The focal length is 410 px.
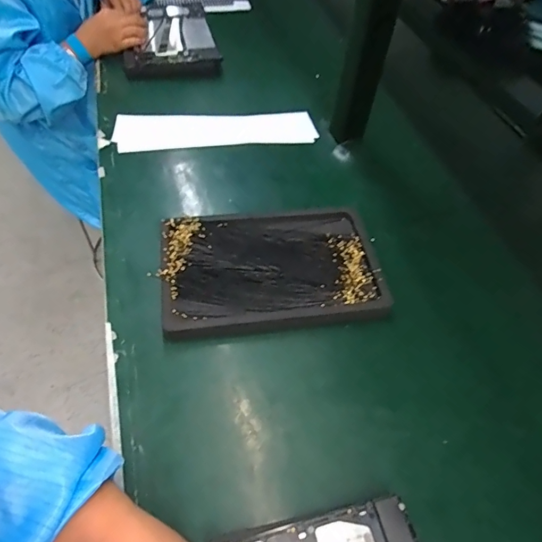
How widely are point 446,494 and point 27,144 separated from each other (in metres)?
0.93

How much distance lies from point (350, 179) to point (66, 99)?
52.2 cm

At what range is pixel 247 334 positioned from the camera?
1.389ft

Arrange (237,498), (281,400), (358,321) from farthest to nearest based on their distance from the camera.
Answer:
(358,321) → (281,400) → (237,498)

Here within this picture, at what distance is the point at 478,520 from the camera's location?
349mm

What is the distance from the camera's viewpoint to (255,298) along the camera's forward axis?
448mm

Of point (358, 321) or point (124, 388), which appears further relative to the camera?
point (358, 321)

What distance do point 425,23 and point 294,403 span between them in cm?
104.6

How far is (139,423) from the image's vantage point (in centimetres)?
37.8

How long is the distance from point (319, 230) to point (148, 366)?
257 mm

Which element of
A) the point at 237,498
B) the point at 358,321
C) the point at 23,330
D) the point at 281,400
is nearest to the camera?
the point at 237,498

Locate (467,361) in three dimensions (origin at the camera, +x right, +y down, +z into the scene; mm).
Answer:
(204, 94, 428)

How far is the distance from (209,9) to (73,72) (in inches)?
13.15

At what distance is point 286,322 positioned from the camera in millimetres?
431

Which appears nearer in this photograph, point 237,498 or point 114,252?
point 237,498

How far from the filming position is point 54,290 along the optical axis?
1.36m

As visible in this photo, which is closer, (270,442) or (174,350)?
(270,442)

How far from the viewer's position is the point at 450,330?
452 millimetres

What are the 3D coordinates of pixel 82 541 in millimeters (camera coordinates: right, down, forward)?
(-119, 170, 257)

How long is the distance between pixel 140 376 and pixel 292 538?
0.654 ft

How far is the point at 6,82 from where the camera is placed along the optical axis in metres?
0.68

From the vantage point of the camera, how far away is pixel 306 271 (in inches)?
18.50

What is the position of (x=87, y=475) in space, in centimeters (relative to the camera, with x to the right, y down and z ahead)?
(-12.1, 13.5, 27.0)
